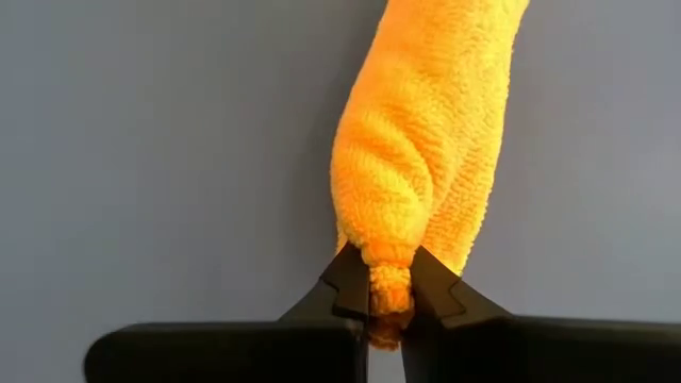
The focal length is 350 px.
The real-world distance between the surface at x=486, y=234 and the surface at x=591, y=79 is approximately 8.8 centimeters.
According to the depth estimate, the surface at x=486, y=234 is 13.0 centimeters from the camera.
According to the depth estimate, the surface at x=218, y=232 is 10.3 centimeters from the camera.
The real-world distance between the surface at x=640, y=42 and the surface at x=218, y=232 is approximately 20.4 centimeters.
